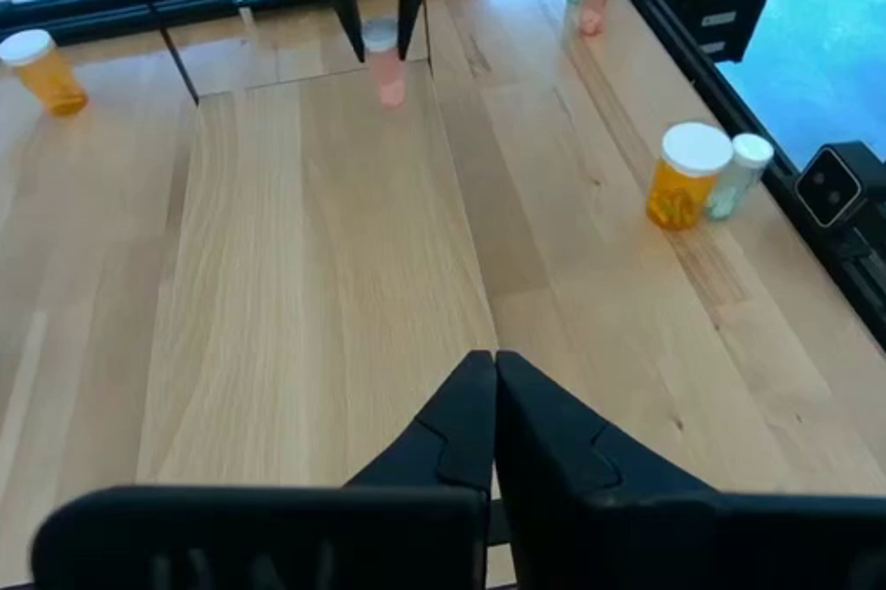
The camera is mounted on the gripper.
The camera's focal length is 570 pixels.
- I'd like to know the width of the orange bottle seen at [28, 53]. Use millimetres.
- ~42 millimeters
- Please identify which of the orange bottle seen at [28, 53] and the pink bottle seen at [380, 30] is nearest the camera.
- the pink bottle
